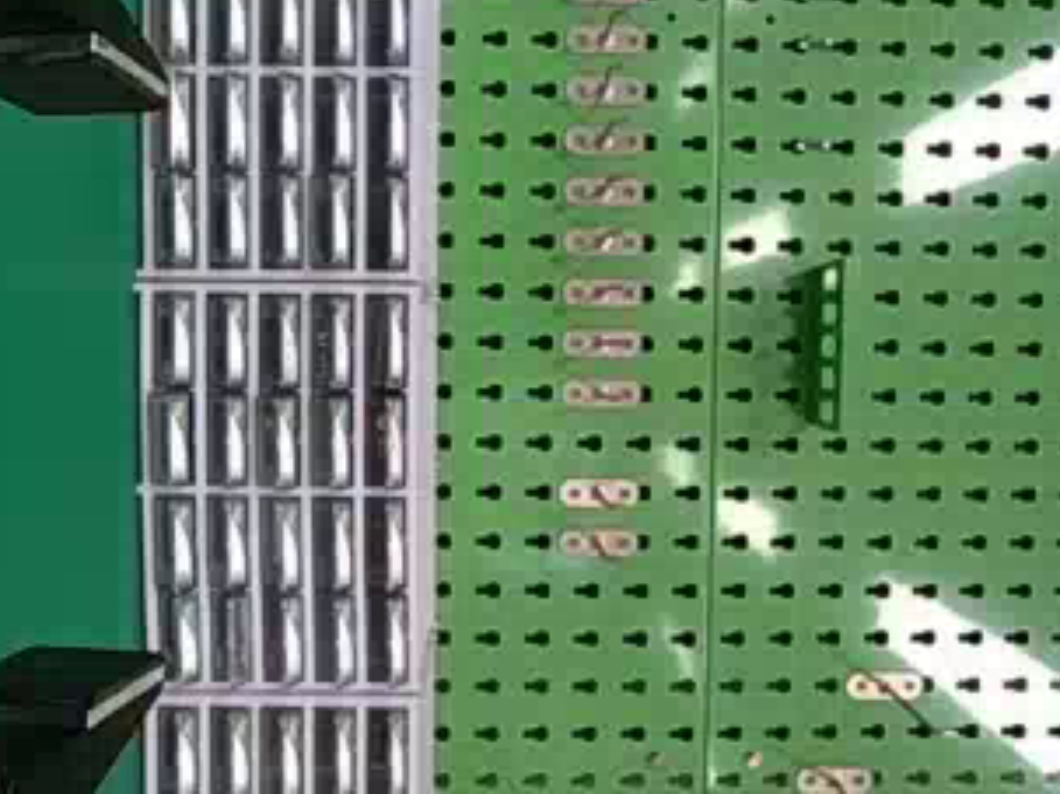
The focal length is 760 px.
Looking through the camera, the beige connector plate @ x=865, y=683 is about 76.9 centimetres away.
